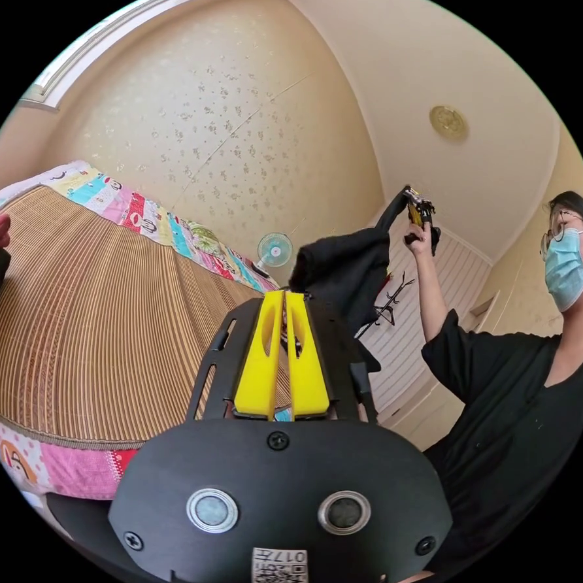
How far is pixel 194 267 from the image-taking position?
2.972 feet

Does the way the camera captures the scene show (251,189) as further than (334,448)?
Yes

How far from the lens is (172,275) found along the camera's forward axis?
65.8cm

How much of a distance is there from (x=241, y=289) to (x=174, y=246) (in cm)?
50.7

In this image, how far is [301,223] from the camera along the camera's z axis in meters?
2.360

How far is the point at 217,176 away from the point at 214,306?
1.345 metres

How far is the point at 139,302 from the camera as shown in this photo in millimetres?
417

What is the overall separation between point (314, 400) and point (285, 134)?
2196 mm

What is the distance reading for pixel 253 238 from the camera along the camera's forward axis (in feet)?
6.766

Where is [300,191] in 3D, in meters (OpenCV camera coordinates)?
(0.110, -1.208, 2.049)

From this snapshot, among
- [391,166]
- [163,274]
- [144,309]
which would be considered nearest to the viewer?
[144,309]

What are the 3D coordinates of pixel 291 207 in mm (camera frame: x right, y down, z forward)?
(7, -1018, 2119)

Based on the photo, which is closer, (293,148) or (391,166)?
(293,148)

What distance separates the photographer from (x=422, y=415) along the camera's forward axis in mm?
1260

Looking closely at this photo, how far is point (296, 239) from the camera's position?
2.465m

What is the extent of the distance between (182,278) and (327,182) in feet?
7.373

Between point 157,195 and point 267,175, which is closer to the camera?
point 157,195

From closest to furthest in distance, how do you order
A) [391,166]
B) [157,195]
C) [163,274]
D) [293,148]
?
[163,274] → [157,195] → [293,148] → [391,166]

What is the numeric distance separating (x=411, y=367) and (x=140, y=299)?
3.174 metres

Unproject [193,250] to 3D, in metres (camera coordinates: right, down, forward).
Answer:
(-0.677, -0.289, 1.164)

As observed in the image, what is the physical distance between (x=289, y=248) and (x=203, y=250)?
94.6cm

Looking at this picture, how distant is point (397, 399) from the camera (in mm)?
2330

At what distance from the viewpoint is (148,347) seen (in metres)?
0.338
